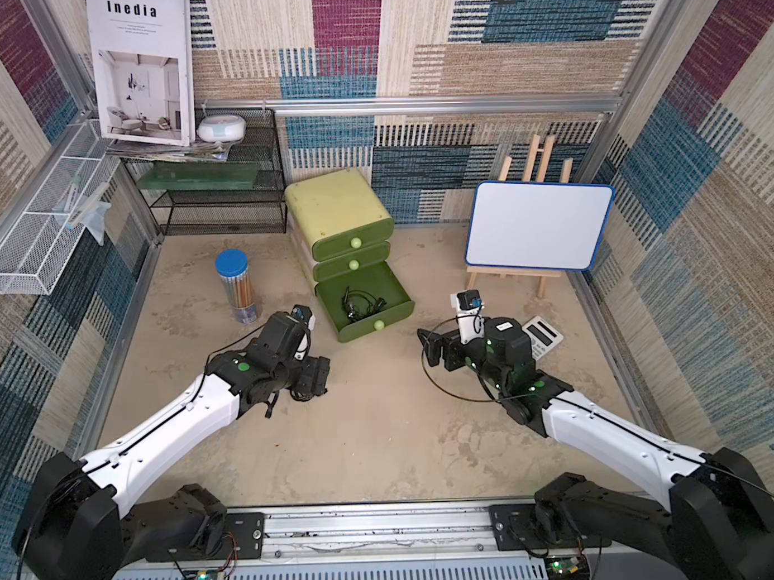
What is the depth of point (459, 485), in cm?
80.5
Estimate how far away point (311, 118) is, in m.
1.01
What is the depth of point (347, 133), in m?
1.05
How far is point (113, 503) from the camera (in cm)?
40.4
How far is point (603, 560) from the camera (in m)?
0.71
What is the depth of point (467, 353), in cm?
74.8
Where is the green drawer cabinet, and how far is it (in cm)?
(342, 231), 91.9 cm
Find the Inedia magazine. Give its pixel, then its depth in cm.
(140, 105), 82.3 cm
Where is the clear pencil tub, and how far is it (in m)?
(232, 264), 0.889 m
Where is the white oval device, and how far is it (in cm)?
(218, 127), 88.8 cm
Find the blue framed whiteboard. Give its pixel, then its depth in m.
(512, 224), 0.980 m
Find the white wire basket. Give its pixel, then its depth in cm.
(32, 255), 72.0 cm
